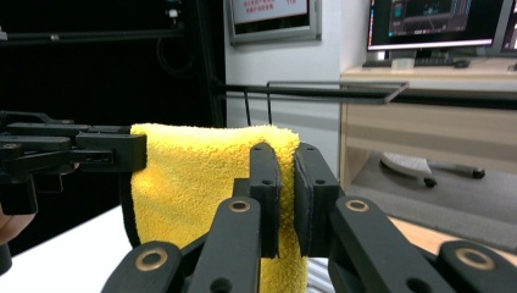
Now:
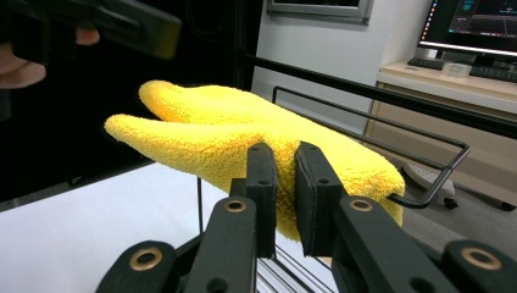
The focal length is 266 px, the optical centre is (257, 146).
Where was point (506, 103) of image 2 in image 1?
[448, 82]
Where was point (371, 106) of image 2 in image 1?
[340, 109]
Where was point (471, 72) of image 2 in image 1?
[415, 64]
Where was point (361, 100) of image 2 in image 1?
[331, 105]
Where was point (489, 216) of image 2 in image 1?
[465, 186]
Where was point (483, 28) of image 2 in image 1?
[415, 27]
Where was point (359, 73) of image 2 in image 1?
[323, 82]
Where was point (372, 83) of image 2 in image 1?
[337, 88]
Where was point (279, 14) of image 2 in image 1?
[242, 44]
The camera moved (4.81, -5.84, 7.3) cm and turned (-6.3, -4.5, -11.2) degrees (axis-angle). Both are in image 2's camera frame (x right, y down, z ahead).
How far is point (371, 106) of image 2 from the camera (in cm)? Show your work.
In image 1: (340, 109)
Lens distortion: small
With the camera's turn undone = (340, 109) rotated by (6.3, 4.5, 11.2) degrees = (374, 97)
Parallax in y = 97 - 106 = -9 px, too small to triangulate
Depth ≈ 133.0 cm
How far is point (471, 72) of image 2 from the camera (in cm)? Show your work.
In image 1: (415, 64)
Lens distortion: small
With the camera's turn undone = (415, 64) rotated by (6.3, 4.5, 11.2) degrees = (469, 63)
Parallax in y = 63 - 72 = -9 px, too small to triangulate
Depth ≈ 117.0 cm
